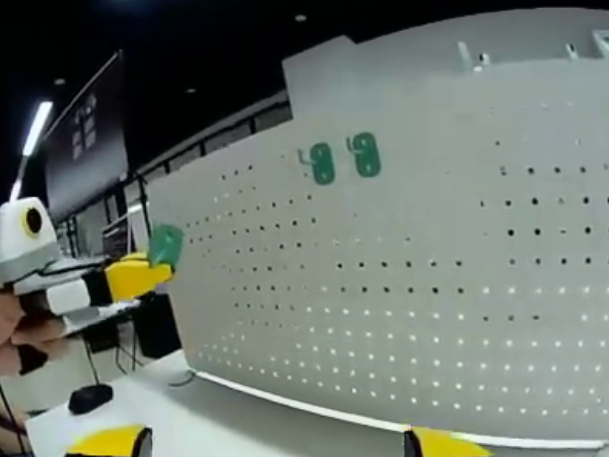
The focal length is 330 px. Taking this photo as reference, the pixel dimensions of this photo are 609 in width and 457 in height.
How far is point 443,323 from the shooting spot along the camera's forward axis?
292 millimetres

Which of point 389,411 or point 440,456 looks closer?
point 440,456

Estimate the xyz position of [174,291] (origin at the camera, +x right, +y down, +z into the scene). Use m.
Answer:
(-0.236, 0.111, 0.551)

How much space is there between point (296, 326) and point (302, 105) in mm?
2916

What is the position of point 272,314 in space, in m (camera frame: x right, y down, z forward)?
(-0.041, 0.113, 0.418)

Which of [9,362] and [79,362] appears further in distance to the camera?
[79,362]

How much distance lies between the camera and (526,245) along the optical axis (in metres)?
0.240

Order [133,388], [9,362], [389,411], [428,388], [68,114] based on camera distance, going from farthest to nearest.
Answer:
[68,114]
[133,388]
[389,411]
[428,388]
[9,362]

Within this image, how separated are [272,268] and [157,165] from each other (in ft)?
16.888

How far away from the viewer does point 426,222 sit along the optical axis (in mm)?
292

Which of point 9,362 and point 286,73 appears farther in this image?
point 286,73

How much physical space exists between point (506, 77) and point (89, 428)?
0.709 metres

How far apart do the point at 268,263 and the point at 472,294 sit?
0.247 metres

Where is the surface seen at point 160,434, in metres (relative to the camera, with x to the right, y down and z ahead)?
(-0.203, 0.290, 0.363)

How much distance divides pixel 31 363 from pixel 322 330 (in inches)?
12.85

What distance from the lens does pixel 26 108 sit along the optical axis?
2243mm

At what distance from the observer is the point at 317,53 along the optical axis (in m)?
2.841

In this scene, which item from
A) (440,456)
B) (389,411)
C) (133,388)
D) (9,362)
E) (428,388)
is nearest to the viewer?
(440,456)

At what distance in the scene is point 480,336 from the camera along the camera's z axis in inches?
10.64

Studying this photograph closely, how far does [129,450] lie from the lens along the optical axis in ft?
0.231

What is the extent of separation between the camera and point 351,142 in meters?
0.324

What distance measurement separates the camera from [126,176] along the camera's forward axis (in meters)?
0.654

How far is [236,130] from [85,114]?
3.620m
